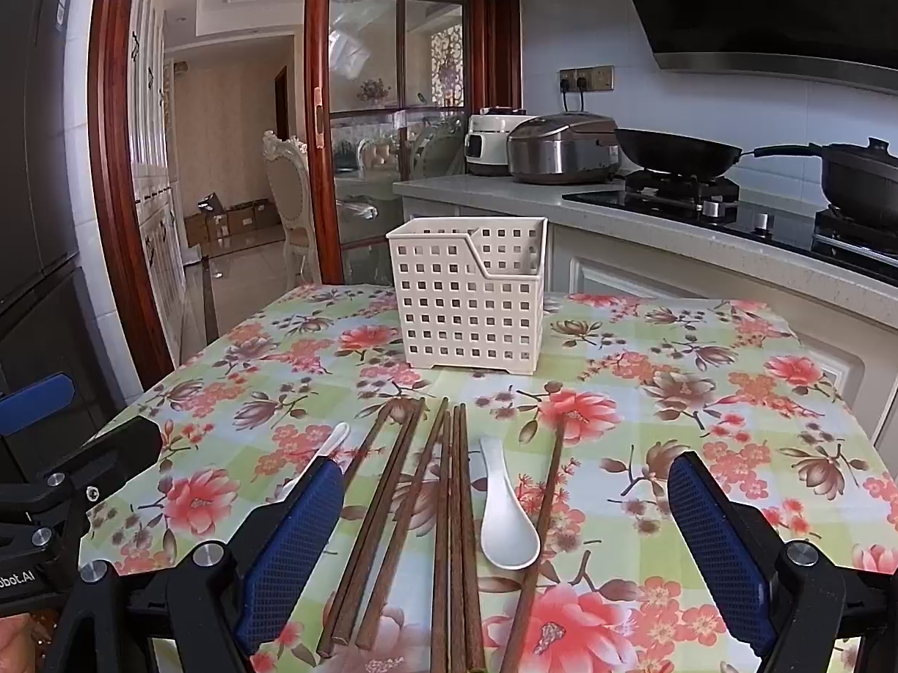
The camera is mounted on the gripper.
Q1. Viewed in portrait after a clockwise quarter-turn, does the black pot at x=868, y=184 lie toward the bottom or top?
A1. bottom

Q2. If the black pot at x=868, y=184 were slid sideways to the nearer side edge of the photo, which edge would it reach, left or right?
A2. right

